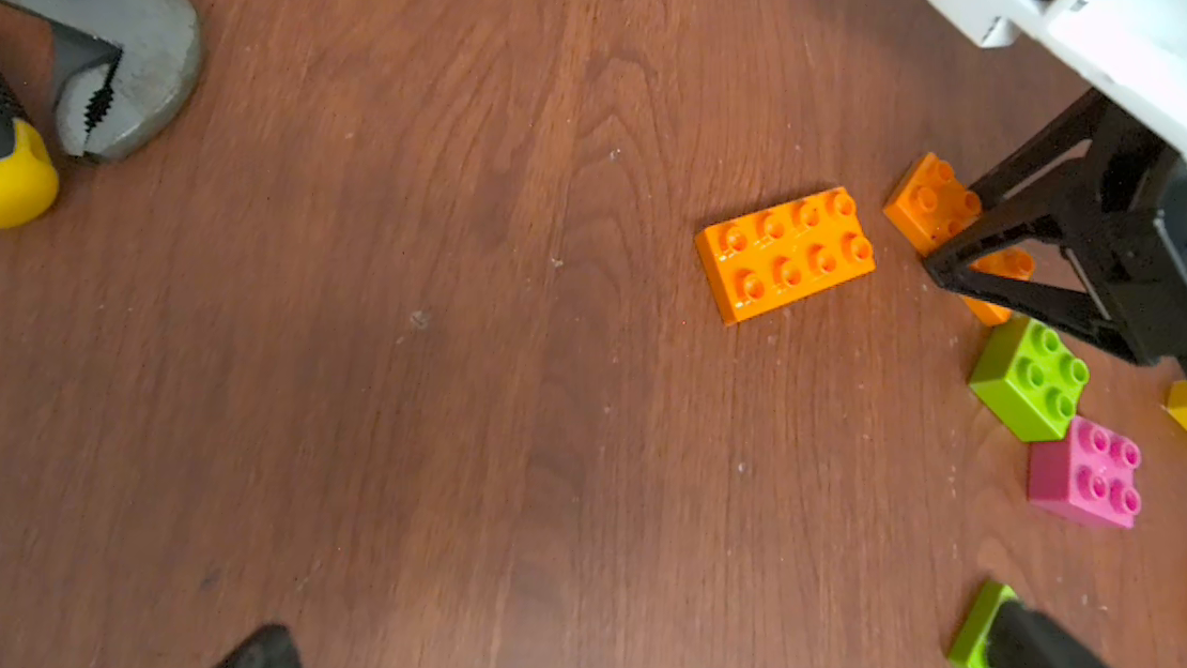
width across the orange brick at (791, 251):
32 millimeters.
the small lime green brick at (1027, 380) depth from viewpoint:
269 millimeters.
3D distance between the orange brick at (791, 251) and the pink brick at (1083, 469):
139 millimeters.
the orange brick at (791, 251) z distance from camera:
262 millimeters.
